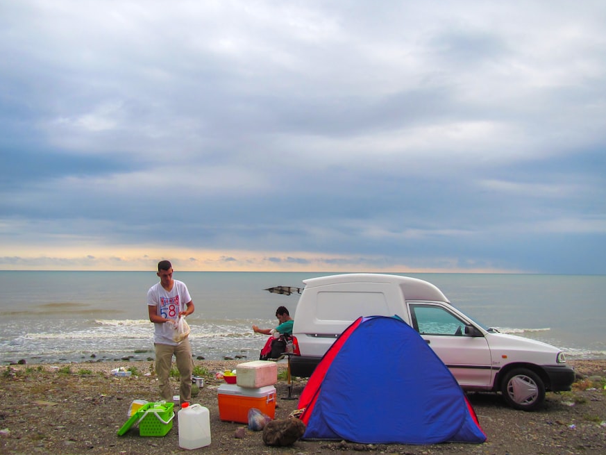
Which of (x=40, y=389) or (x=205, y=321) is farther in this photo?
(x=205, y=321)

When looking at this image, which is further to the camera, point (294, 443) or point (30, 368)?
point (30, 368)

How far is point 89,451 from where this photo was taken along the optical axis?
20.4 ft

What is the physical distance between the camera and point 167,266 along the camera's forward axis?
7556 mm

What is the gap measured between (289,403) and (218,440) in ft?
8.53

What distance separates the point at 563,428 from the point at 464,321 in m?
2.28

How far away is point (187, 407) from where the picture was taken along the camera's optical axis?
655cm

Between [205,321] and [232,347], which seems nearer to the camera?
[232,347]

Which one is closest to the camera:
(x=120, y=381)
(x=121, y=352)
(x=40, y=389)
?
(x=40, y=389)

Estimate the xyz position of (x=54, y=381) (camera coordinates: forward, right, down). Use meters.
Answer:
(11.19, -5.47, 3.40)

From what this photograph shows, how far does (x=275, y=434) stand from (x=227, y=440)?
81 centimetres

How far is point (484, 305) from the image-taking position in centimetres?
5325

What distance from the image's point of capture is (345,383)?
7.06m

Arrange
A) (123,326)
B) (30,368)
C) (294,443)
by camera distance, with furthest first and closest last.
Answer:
(123,326) > (30,368) > (294,443)

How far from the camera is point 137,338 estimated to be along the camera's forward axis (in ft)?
86.2

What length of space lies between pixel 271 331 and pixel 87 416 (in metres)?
4.70

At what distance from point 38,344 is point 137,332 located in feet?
20.2

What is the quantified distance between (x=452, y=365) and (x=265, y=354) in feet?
11.7

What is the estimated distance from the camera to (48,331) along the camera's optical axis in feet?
94.7

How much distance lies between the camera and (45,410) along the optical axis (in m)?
8.16

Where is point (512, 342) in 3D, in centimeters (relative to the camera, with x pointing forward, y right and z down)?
(930, 372, 204)

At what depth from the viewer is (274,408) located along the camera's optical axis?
7801mm

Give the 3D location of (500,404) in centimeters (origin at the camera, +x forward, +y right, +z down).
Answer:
(960, 362, 325)
